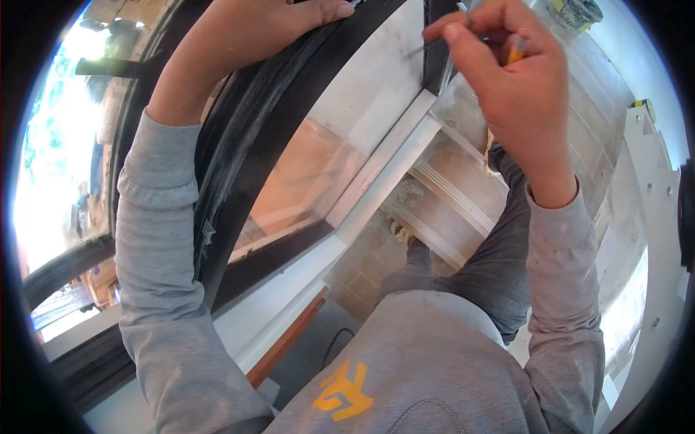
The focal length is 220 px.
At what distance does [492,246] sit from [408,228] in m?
0.84

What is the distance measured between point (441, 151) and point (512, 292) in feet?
2.62

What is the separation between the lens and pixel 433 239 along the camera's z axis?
3.820ft

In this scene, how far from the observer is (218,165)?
0.580 feet

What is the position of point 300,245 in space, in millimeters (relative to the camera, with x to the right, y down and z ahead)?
(-236, 127, 902)

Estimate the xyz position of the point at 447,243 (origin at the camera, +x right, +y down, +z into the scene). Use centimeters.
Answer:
(49.9, 15.7, 115.1)

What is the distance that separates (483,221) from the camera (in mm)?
975

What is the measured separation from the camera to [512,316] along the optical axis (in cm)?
33.3

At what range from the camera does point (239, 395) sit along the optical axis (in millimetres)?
149

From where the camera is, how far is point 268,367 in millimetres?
849

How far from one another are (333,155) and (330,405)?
960 mm

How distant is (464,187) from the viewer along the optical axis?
989mm

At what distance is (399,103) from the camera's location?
2.560 ft

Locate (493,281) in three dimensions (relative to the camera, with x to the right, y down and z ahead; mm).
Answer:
(271, 133, 367)

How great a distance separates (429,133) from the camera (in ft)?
2.80
